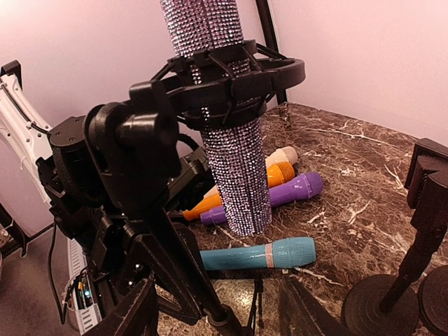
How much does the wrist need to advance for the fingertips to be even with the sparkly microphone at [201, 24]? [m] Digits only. 0.062
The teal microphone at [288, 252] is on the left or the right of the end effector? right
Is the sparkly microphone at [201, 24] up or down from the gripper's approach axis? up
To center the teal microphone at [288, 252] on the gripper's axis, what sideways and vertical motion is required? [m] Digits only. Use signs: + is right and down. [0.096, 0.148]
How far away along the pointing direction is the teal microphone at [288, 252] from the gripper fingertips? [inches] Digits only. 6.5
